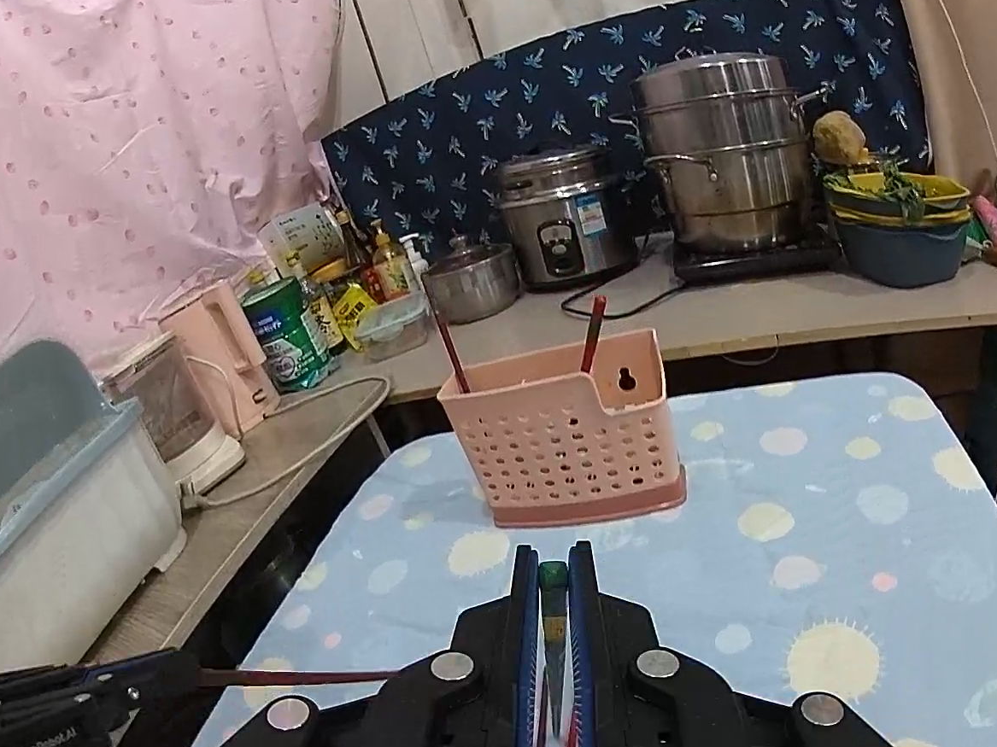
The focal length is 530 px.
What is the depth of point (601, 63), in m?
0.942
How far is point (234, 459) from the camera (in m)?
0.655
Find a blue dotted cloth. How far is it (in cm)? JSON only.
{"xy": [838, 550], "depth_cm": 35.5}
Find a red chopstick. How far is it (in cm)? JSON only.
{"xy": [595, 326], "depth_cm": 37.3}
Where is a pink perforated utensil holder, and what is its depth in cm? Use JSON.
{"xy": [562, 446], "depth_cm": 44.3}
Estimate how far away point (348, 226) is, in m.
1.123
